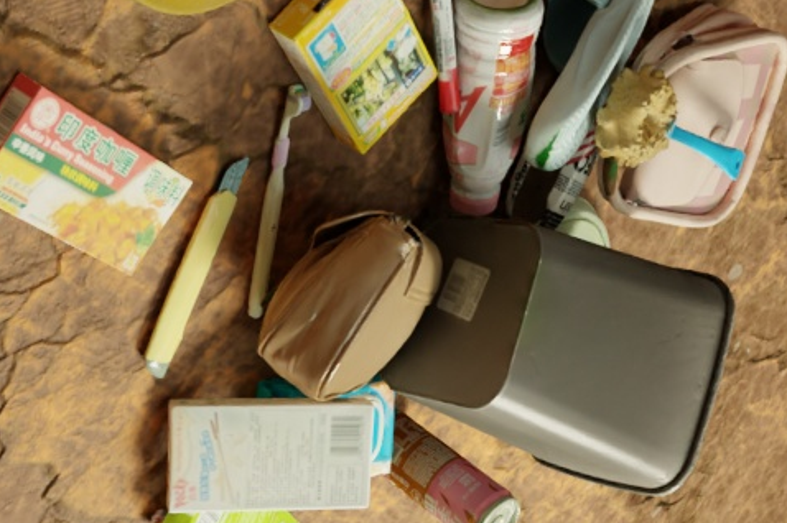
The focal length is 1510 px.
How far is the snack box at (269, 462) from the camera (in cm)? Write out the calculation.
Opposite edges: (168, 456), (370, 453)
True span across the line of sight ≈ 15.5 cm
Apparent span = sqrt((370 - 168)^2 + (456 - 453)^2) = 202 px
Distance = focal length * true span / apparent span = 1510 * 15.5 / 202 = 115.9 cm
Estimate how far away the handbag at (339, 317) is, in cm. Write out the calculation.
Opposite edges: (407, 220), (291, 385)
True span across the line of sight ≈ 15.0 cm
Apparent span = sqrt((407 - 291)^2 + (385 - 220)^2) = 202 px
Distance = focal length * true span / apparent span = 1510 * 15.0 / 202 = 112.1 cm
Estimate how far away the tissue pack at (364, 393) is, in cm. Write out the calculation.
Opposite edges: (255, 395), (394, 403)
True span across the line of sight ≈ 11.4 cm
Apparent span = sqrt((394 - 255)^2 + (403 - 395)^2) = 139 px
Distance = focal length * true span / apparent span = 1510 * 11.4 / 139 = 123.8 cm
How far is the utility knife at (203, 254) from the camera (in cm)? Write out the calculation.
Opposite edges: (239, 158), (151, 376)
True span across the line of sight ≈ 16.8 cm
Apparent span = sqrt((239 - 151)^2 + (376 - 158)^2) = 235 px
Distance = focal length * true span / apparent span = 1510 * 16.8 / 235 = 107.9 cm
